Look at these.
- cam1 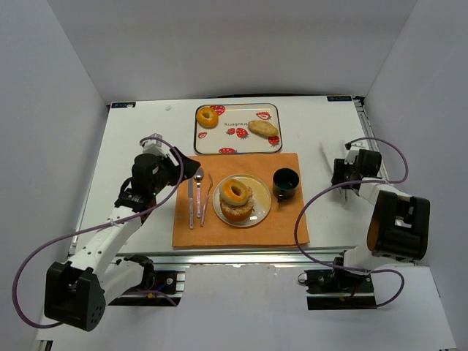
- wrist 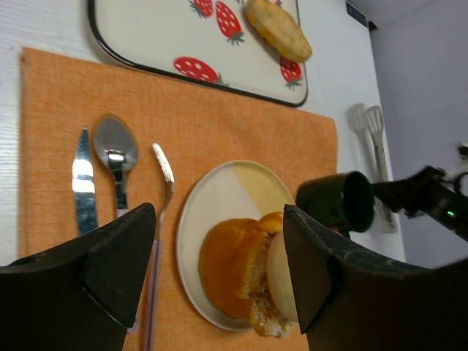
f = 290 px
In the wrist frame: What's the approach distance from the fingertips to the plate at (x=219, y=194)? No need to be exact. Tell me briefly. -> 124 mm more.
